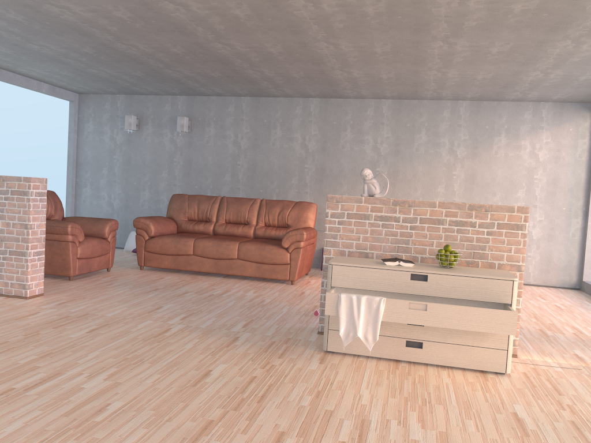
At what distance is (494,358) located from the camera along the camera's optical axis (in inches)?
125

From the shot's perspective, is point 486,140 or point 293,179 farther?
point 293,179

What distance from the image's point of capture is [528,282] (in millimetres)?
6950

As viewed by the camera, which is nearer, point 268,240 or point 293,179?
point 268,240

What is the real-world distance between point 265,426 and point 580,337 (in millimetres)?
3197

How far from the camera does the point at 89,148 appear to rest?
834 cm

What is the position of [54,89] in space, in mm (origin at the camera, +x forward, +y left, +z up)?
(7791, 3668, 2016)

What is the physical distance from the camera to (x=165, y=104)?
802 centimetres

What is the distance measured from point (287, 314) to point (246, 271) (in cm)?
163

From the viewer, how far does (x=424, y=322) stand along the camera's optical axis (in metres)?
3.05

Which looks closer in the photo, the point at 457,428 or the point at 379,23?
the point at 457,428

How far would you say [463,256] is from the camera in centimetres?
363

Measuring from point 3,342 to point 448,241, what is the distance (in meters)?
3.03

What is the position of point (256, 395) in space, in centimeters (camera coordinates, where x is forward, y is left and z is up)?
(263, 20, -90)

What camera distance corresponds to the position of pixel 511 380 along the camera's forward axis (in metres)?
3.09

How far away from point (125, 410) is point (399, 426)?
1267 mm

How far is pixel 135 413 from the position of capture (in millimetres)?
2340

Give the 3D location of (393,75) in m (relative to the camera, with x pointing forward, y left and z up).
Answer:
(5.85, -1.12, 1.67)

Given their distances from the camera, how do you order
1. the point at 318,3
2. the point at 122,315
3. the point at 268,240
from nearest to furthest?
the point at 318,3, the point at 122,315, the point at 268,240

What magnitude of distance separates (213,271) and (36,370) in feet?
10.9

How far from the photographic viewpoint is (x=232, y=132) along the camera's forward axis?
25.6 ft

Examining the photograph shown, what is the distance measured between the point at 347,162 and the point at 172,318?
4115 millimetres

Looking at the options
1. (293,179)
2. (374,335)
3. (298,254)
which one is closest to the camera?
(374,335)
